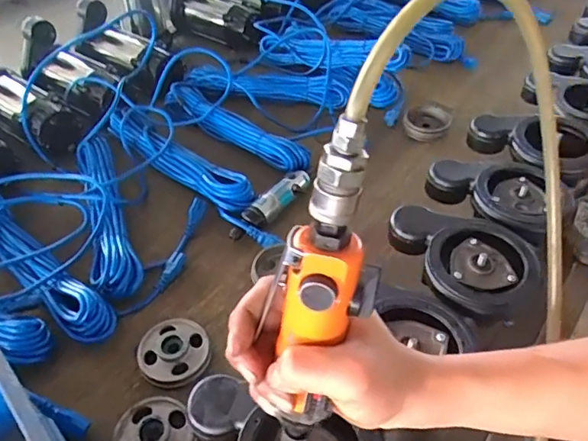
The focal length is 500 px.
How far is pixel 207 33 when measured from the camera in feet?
4.319

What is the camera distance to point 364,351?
27.1 cm

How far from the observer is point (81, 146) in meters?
0.908

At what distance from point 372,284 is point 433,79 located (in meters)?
0.949

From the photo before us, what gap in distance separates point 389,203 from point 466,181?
0.220 meters

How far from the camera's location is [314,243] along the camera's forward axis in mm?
250

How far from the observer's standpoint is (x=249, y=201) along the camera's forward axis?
0.825m

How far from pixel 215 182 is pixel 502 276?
1.598 feet

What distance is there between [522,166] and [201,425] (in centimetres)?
49.8

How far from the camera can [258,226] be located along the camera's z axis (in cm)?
79.5

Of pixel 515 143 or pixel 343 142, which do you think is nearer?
pixel 343 142

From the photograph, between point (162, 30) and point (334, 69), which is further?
point (162, 30)

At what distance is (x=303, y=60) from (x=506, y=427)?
3.189 feet

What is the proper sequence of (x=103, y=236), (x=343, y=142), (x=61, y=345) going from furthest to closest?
(x=103, y=236) → (x=61, y=345) → (x=343, y=142)

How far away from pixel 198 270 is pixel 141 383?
7.26 inches

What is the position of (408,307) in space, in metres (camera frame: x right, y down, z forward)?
(0.110, 0.084, 0.486)

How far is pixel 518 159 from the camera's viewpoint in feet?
2.208

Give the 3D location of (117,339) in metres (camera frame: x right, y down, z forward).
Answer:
(-0.245, 0.164, 0.697)

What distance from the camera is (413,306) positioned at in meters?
0.488

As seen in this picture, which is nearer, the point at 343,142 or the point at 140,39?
the point at 343,142

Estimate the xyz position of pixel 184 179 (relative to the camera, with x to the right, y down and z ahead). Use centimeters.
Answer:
(-19.2, -7.2, 88.3)

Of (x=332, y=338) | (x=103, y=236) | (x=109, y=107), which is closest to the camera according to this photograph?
(x=332, y=338)

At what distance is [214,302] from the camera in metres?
0.734
